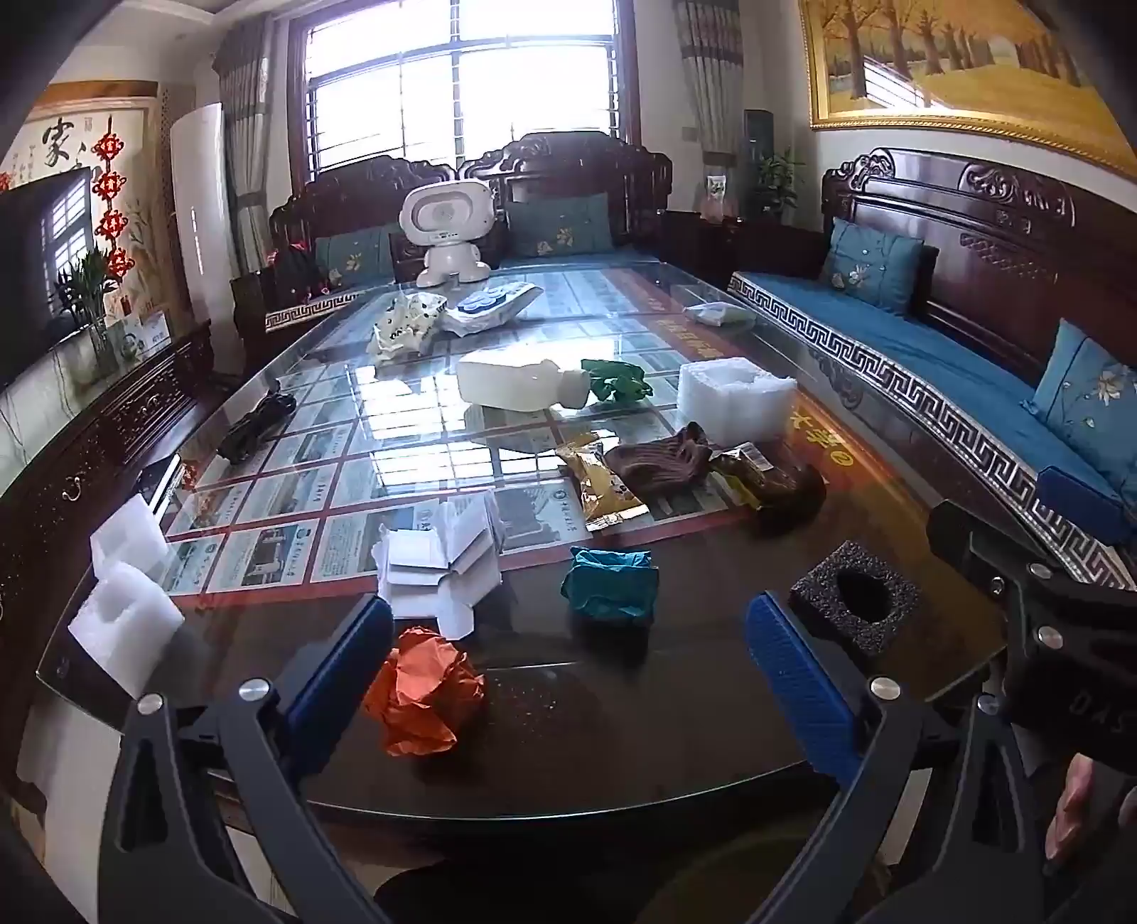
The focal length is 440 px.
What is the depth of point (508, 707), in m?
0.193
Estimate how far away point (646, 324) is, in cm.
67.6
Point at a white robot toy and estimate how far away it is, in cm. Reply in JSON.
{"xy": [444, 216], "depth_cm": 97.5}
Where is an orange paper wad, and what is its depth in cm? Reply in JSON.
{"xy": [424, 691], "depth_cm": 16.0}
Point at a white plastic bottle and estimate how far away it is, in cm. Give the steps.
Location: (511, 379)
Edges: (517, 410), (526, 357)
Apparent size = sqrt((526 - 517)^2 + (410 - 357)^2) = 54 px
Actual size: about 5.3 cm
Distance from the camera = focal length * actual size / apparent size = 440 * 5.3 / 54 = 43.2 cm
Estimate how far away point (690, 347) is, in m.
0.583
